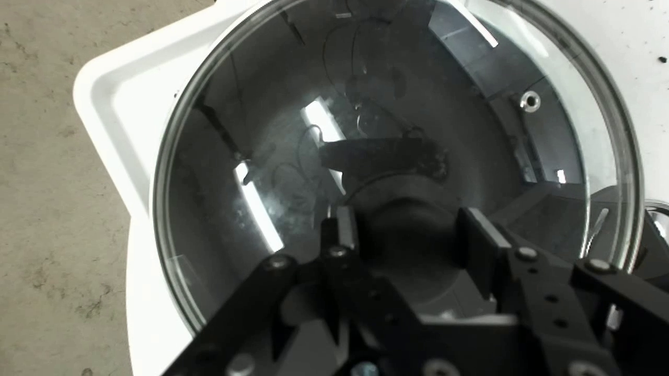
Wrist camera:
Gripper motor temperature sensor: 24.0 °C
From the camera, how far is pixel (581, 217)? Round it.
20 cm.
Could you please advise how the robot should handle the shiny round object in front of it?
Grip it gently; avoid knocking it.
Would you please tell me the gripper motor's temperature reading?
24.0 °C
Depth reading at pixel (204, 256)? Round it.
21 cm.
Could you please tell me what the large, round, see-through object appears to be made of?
It appears to be made of clear glass.
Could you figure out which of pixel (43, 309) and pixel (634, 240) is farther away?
Pixel (43, 309).
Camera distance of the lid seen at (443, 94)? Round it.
20 cm.
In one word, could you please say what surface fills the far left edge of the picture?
Floor
